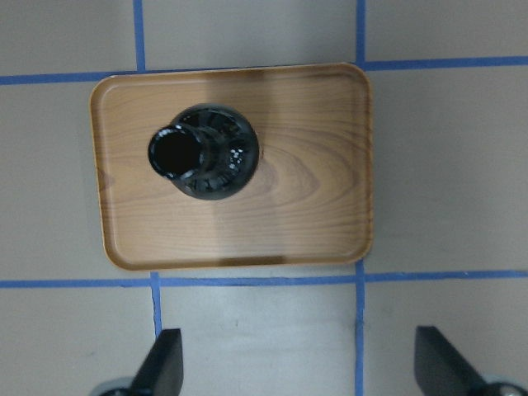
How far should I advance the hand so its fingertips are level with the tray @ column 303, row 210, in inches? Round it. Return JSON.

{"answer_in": 11}

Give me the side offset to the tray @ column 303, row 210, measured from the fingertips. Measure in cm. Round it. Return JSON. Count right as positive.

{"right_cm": 3}

